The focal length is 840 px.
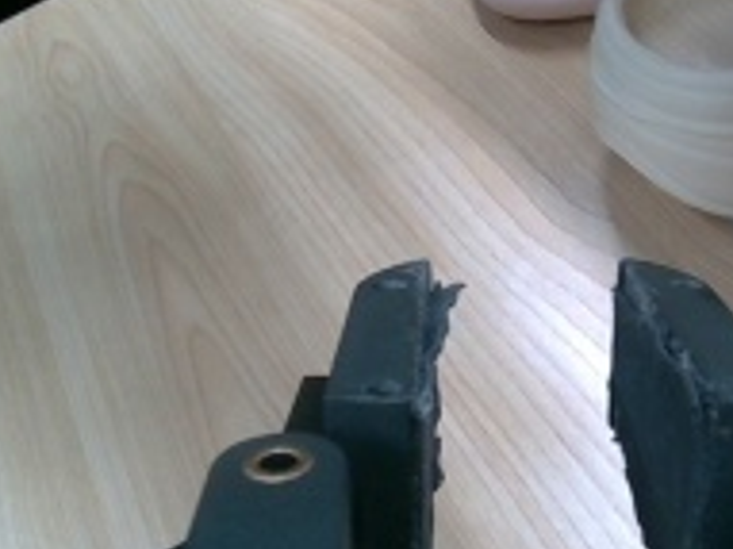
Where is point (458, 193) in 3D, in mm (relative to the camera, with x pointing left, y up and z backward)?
(-33, 28, -289)

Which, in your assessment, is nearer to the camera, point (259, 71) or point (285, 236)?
point (285, 236)

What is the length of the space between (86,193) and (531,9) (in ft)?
0.628

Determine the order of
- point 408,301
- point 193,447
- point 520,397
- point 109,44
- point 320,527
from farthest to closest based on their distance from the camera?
point 109,44, point 193,447, point 520,397, point 408,301, point 320,527

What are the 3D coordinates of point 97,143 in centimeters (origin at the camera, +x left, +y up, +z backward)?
(11.3, 5.5, -37.0)

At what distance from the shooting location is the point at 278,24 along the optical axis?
38.4cm

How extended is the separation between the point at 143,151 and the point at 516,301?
18.1 cm

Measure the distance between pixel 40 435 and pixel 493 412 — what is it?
0.149 m

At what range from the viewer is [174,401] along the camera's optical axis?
272 mm

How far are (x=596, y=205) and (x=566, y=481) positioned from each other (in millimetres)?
96

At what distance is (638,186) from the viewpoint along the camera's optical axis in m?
0.267

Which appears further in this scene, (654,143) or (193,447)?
(193,447)

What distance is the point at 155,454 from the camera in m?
0.262

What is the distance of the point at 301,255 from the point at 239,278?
0.075 feet

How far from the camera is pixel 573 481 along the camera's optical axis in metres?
0.214

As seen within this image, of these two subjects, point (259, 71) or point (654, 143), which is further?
point (259, 71)

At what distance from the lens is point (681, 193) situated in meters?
0.230

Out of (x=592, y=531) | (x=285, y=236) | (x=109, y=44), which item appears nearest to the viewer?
(x=592, y=531)

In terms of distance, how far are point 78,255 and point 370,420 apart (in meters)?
0.274

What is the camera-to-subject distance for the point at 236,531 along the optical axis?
65 millimetres

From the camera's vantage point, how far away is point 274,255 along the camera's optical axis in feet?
0.977

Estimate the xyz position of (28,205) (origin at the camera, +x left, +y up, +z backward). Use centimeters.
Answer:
(13.6, 2.8, -35.8)

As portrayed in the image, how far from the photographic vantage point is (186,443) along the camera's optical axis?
10.29 inches
